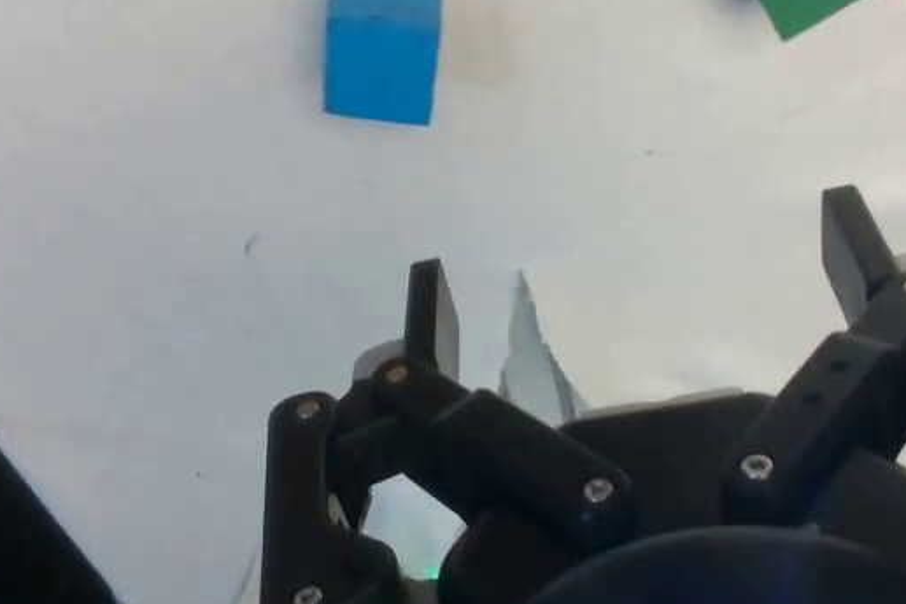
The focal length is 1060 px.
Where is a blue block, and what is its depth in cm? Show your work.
Location: (384, 11)
Edges: (327, 38), (436, 49)
Span in the image = √((436 - 327)² + (49 - 38)²) = 110 px
Real span ≈ 4.7 cm
Depth = focal length × real span / span in the image = 1060 × 4.7 / 110 = 45.3 cm
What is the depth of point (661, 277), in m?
0.628
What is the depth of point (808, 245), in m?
0.612
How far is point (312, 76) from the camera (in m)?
0.529
